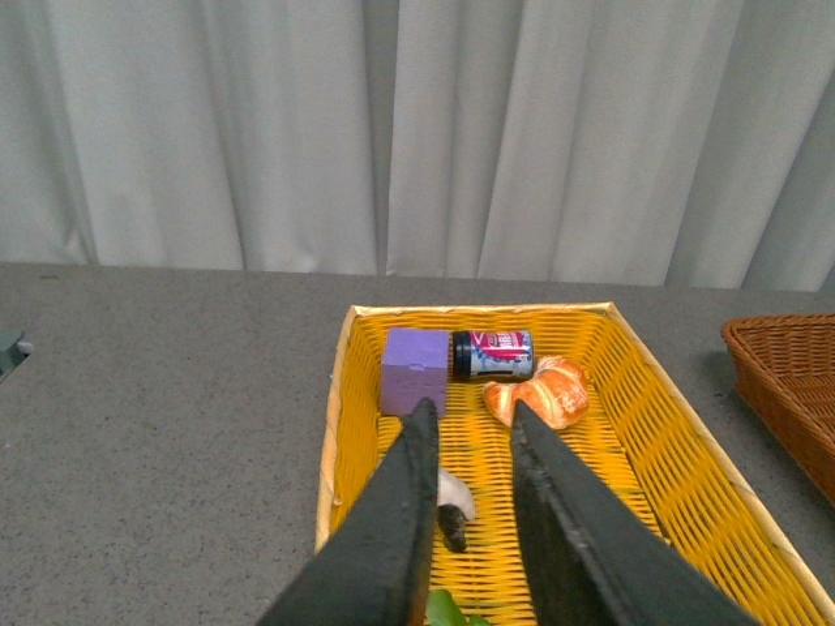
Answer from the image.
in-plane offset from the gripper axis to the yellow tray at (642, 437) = right 18.3 centimeters; down 24.1 centimeters
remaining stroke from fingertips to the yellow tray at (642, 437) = 25.4 centimeters
